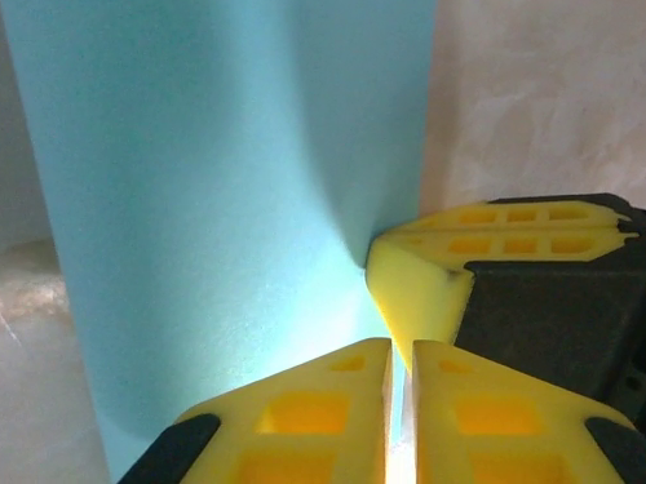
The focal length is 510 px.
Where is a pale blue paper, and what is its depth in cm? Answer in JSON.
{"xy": [218, 26], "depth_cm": 9.5}
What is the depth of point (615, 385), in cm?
10.7
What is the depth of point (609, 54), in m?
0.174
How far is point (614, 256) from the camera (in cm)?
10.4
